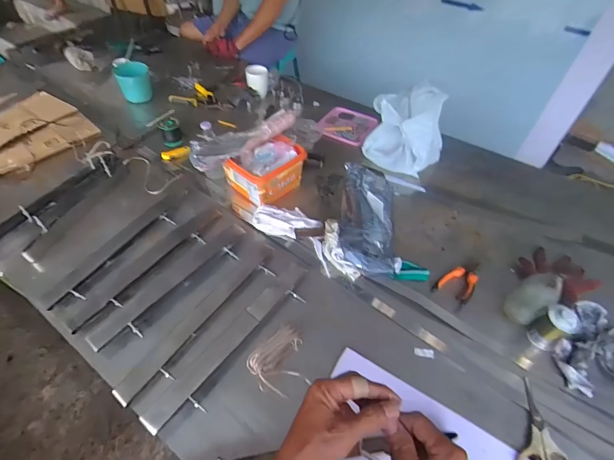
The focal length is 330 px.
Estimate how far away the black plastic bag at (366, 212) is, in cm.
88.2
